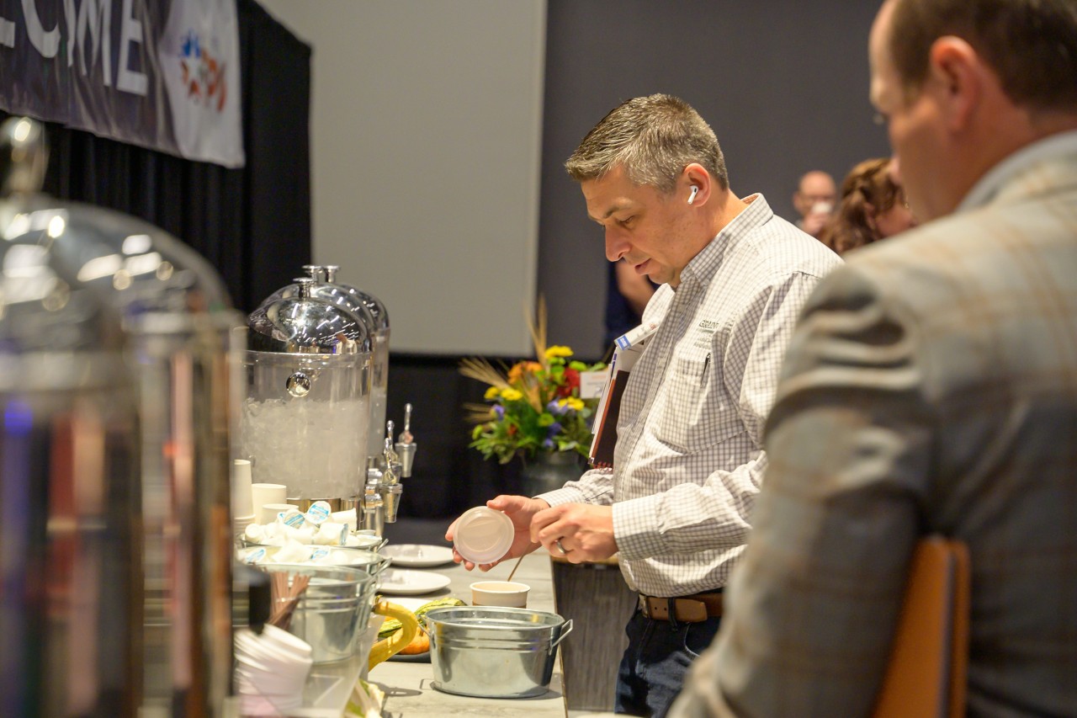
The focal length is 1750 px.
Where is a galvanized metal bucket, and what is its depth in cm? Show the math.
Position in the image: (493, 650)
Endpoints: (430, 649), (556, 650)
Size in the image = √((556 - 430)² + (650 - 649)²) = 126 px
True size ≈ 17.4 cm
Depth = focal length × true size / size in the image = 1750 × 17.4 / 126 = 241.7 cm
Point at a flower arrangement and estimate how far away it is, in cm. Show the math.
Position in the image: (531, 403)
Endpoints: (477, 449), (600, 362)
Size in the image = √((600 - 477)² + (449 - 362)²) = 151 px
True size ≈ 35.3 cm
Depth = focal length × true size / size in the image = 1750 × 35.3 / 151 = 409.1 cm
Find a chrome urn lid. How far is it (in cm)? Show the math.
Position in the image: (306, 325)
Endpoints: (249, 318), (368, 332)
Size in the image = √((368 - 249)² + (332 - 318)²) = 120 px
True size ≈ 19.9 cm
Depth = focal length × true size / size in the image = 1750 × 19.9 / 120 = 290.2 cm
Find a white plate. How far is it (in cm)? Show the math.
Position in the image: (417, 554)
Endpoints: (378, 552), (451, 556)
Size in the image = √((451 - 378)² + (556 - 552)²) = 73 px
True size ≈ 14.4 cm
Depth = focal length × true size / size in the image = 1750 × 14.4 / 73 = 345.2 cm
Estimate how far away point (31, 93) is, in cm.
368.9
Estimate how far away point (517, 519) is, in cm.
272.5
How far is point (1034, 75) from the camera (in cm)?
166.2
